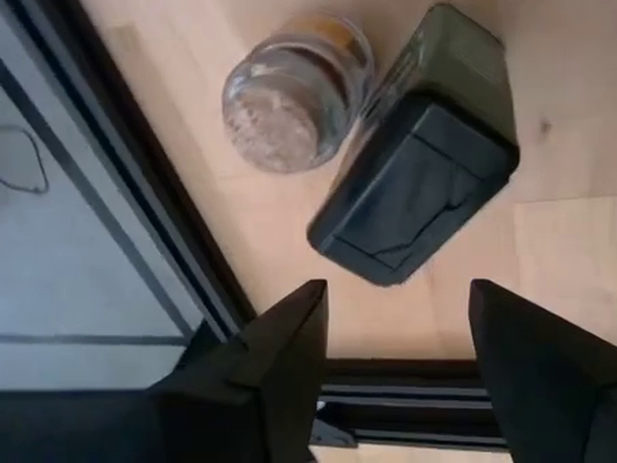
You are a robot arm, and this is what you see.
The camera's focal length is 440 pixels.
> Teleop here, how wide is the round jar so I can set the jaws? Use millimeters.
39 mm.
